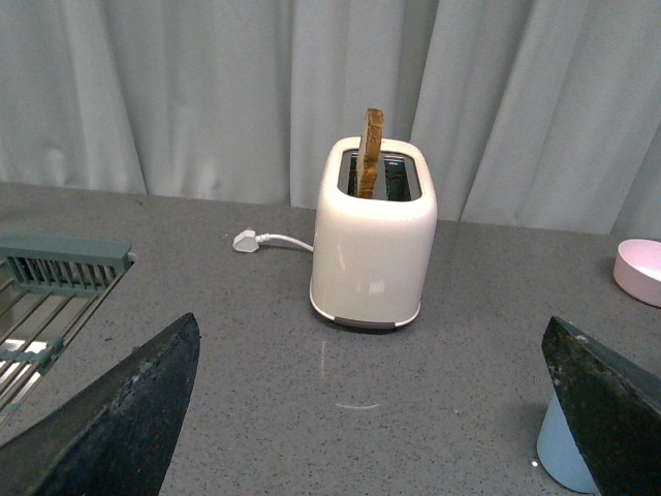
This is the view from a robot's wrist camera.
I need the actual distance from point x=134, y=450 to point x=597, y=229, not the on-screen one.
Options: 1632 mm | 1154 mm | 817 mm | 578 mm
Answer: 817 mm
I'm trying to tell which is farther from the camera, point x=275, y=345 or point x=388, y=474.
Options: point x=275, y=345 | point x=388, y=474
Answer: point x=275, y=345
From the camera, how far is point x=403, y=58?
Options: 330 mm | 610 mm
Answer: 610 mm
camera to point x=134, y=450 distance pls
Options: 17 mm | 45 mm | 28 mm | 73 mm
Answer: 73 mm
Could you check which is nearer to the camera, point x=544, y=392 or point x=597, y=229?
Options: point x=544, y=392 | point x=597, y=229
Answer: point x=544, y=392
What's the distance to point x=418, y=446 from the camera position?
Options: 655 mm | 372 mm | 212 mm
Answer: 372 mm
